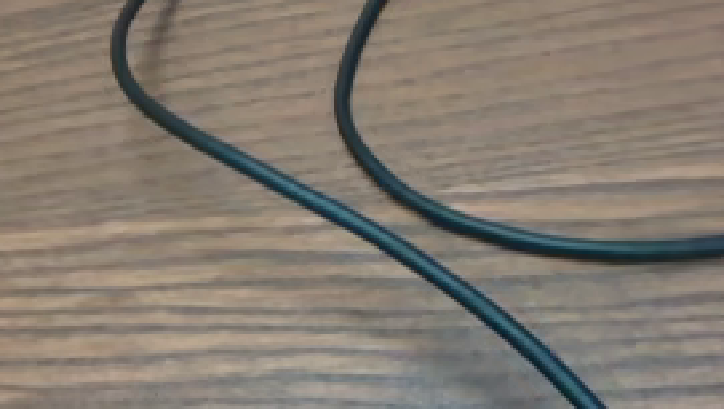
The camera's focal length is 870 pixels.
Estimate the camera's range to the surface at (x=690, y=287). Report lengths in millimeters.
208mm
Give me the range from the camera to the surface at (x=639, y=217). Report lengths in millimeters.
223mm
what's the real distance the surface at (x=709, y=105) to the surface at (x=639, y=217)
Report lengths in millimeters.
47mm
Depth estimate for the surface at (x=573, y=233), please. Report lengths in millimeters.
222mm
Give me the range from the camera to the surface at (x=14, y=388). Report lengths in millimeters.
205mm
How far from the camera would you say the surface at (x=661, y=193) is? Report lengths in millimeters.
228mm
